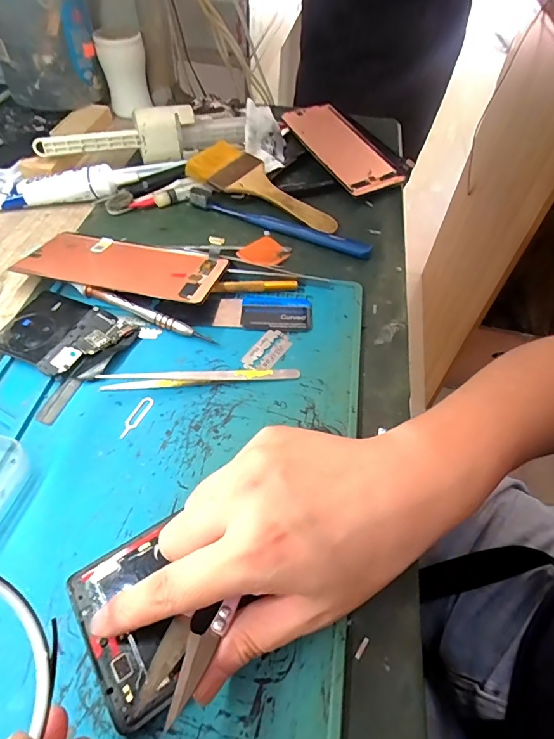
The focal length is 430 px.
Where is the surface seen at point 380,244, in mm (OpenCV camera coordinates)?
(95, -115, 398)

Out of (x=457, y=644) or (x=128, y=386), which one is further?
(x=457, y=644)

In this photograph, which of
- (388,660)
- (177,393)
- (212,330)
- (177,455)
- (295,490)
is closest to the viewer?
(295,490)

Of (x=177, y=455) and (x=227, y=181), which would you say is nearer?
(x=177, y=455)

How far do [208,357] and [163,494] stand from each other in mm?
104

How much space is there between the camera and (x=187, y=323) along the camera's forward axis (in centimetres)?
33.2

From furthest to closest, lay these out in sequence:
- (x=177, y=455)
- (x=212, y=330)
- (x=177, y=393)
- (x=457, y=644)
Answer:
(x=457, y=644) → (x=212, y=330) → (x=177, y=393) → (x=177, y=455)

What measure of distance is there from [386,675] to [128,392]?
0.715 ft

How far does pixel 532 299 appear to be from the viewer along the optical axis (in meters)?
1.270

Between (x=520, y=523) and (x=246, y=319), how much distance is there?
0.372m

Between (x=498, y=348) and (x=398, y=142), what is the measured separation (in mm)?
701

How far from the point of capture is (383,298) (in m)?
0.356

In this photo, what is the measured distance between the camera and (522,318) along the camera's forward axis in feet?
4.314

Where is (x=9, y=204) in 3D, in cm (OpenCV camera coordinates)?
(-25.5, -15.8, 41.3)

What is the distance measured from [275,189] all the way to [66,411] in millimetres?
287

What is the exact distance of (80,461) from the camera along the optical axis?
0.261 meters

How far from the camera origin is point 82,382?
0.962ft

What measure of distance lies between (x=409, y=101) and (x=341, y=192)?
691 mm

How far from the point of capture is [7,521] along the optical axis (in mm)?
235

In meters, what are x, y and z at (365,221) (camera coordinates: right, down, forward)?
(0.086, -0.144, 0.421)

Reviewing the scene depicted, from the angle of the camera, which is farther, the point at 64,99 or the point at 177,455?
the point at 64,99

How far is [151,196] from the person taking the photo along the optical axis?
0.428 meters

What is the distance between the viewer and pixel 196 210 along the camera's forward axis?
0.425 metres
